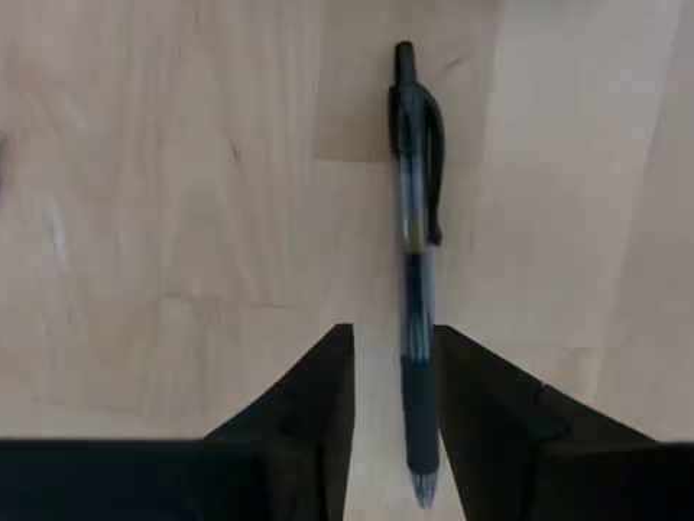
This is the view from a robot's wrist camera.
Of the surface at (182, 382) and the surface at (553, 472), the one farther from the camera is the surface at (182, 382).
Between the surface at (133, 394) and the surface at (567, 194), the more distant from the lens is the surface at (133, 394).
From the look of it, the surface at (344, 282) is 148 millimeters from the camera.
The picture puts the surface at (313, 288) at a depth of 149 millimeters.
